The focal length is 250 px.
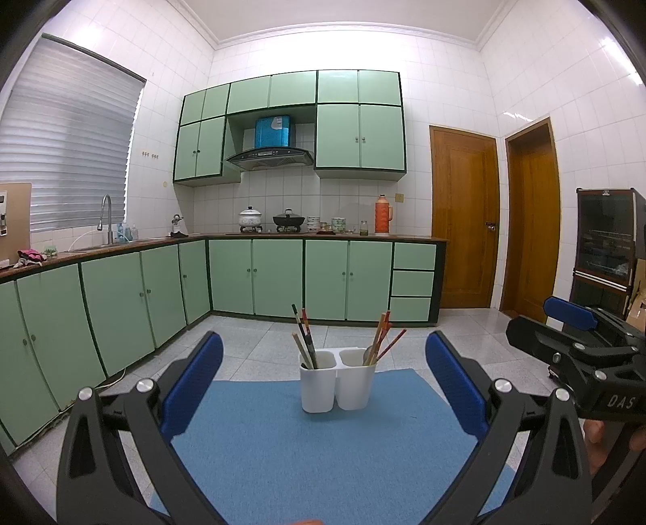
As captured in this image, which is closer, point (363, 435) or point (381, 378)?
point (363, 435)

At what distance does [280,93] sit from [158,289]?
6.491ft

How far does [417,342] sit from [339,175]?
1.625 metres

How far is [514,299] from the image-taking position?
2247mm

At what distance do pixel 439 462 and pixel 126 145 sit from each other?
101.43 inches

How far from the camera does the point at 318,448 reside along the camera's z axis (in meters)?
0.348

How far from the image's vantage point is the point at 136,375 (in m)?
1.090

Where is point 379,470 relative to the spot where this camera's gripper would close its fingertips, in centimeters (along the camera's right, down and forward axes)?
(8.8, 29.6, 16.2)

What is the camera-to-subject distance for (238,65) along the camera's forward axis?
7.400 feet

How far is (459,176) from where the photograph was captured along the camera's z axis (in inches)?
89.83

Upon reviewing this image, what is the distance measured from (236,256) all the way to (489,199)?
2.718 meters

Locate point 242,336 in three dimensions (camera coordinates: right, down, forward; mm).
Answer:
(-656, 559, 1843)

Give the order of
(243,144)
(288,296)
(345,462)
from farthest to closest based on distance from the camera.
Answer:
(243,144), (288,296), (345,462)

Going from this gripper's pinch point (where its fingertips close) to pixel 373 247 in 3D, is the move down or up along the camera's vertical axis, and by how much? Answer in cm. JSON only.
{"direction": "up", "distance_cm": 17.7}

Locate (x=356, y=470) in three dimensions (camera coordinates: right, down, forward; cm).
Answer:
(5.1, 32.9, 29.7)

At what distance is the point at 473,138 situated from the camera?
7.145 feet

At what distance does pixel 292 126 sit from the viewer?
2.229 m

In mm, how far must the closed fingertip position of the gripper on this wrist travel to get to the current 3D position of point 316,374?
331

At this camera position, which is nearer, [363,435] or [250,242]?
[363,435]

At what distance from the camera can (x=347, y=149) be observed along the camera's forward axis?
6.370 feet

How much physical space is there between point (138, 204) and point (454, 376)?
2434mm

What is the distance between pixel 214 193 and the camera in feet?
8.463

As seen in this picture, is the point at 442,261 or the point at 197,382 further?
the point at 442,261

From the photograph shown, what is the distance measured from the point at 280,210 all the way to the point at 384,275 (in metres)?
1.287

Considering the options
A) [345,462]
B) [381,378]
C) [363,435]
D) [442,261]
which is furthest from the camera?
[442,261]

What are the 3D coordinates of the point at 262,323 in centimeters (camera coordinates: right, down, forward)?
(-56.1, 51.4, 213.1)

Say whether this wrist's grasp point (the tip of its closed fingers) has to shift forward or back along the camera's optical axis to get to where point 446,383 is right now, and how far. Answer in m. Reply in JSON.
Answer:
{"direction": "back", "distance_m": 0.043}
